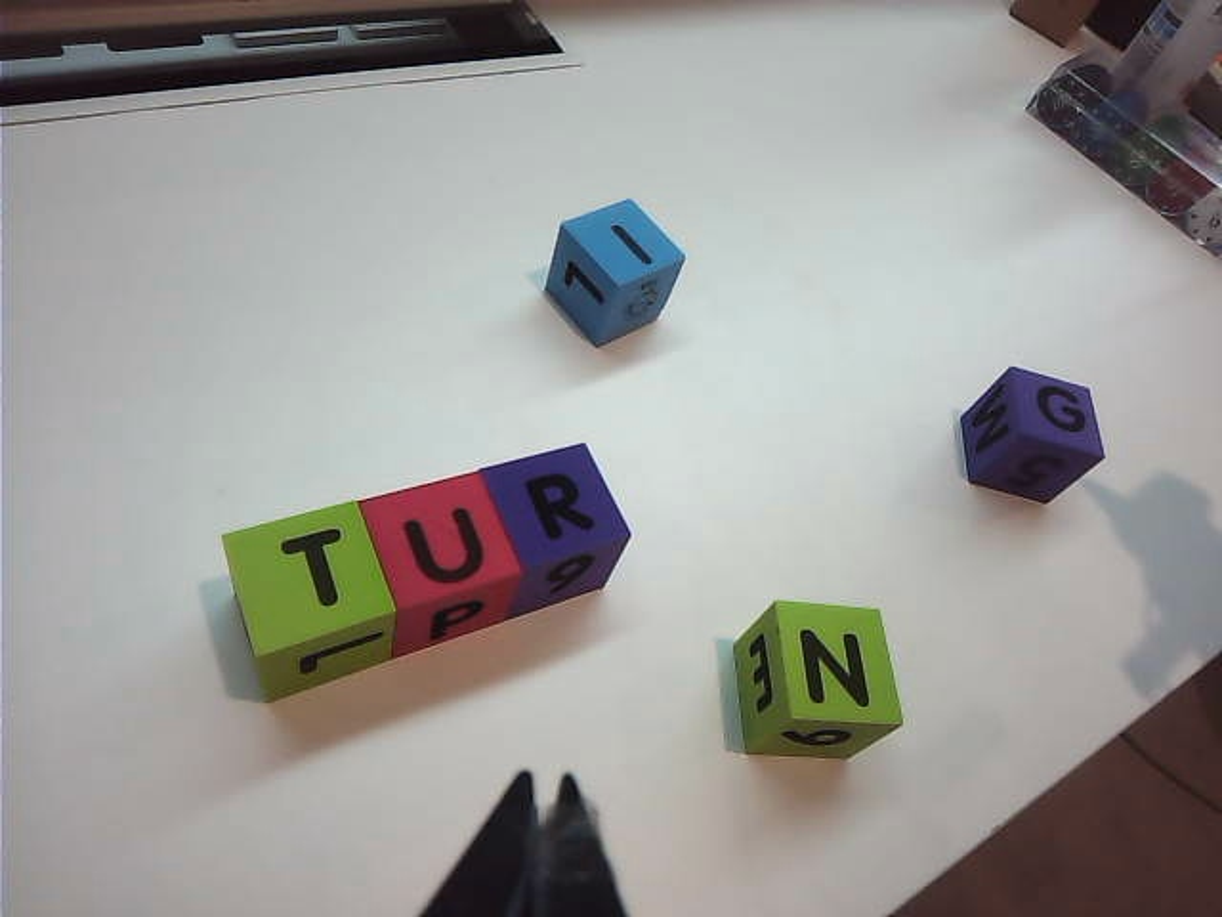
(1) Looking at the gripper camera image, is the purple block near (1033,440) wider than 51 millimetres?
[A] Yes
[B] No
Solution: A
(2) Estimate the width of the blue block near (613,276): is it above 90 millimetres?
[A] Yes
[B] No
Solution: B
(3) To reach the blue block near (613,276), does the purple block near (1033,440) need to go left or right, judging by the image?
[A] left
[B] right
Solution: A
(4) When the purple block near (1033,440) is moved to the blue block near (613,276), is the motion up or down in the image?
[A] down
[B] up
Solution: B
